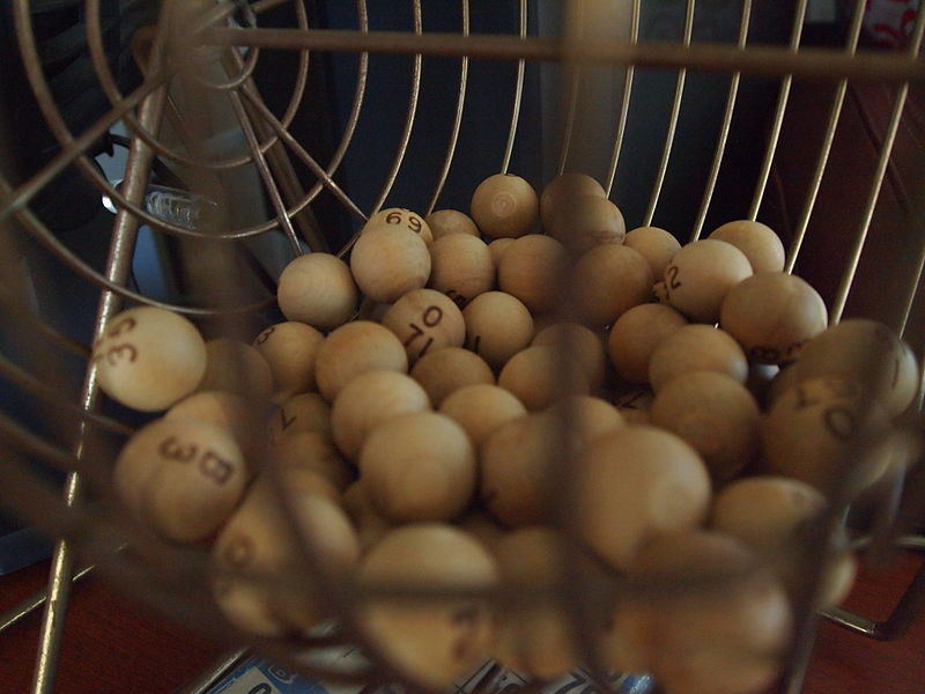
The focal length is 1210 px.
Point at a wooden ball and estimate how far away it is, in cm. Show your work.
Pixel: (278, 561)
Endpoints: (236, 625), (324, 496)
Size in pixels = sqrt((324 - 236)^2 + (625 - 496)^2) = 156 px
Physical size: about 2.2 cm
Depth = focal length * physical size / size in pixels = 1210 * 2.2 / 156 = 17.1 cm
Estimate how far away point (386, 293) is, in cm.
24.8
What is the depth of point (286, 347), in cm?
23.5
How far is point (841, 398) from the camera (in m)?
0.186
